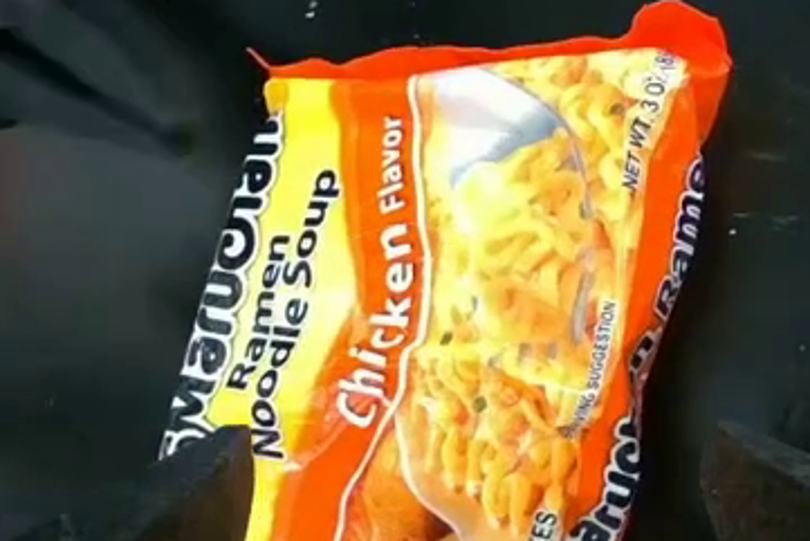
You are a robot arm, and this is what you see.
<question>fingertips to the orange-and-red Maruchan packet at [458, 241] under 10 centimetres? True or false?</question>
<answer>True.</answer>
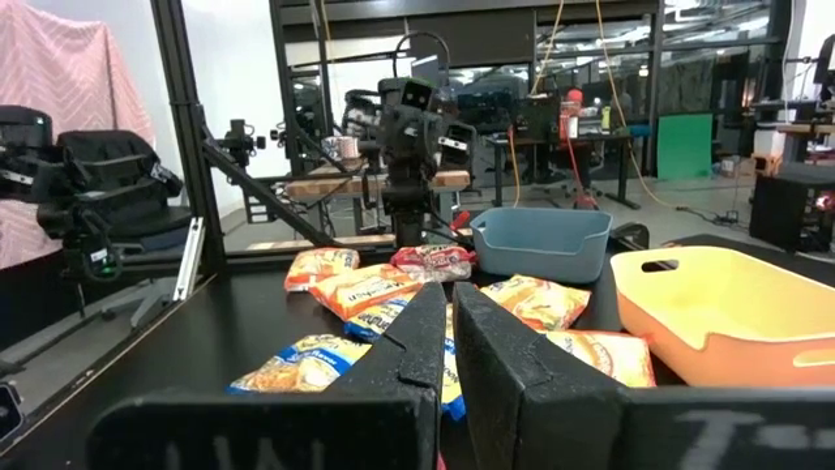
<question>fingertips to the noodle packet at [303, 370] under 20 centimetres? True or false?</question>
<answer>False.</answer>
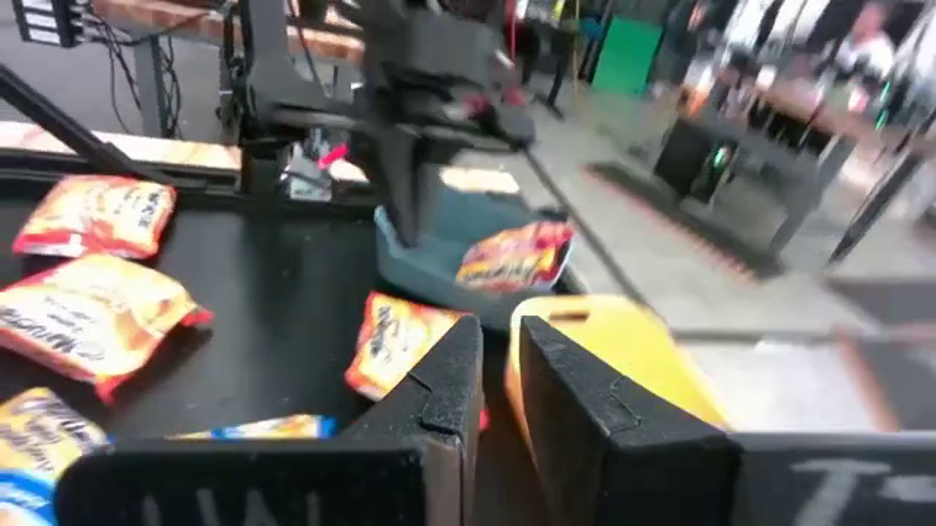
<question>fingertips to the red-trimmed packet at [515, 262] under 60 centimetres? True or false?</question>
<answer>True.</answer>
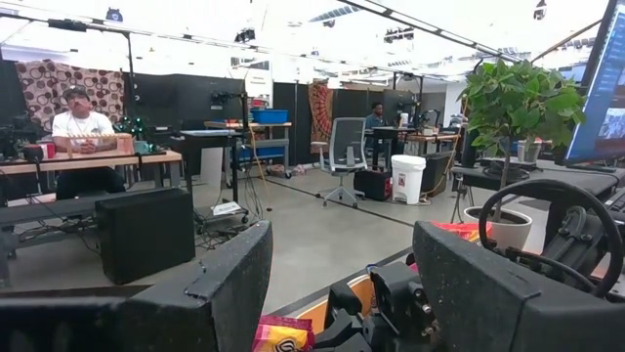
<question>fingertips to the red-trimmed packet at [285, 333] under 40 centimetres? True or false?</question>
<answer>True.</answer>
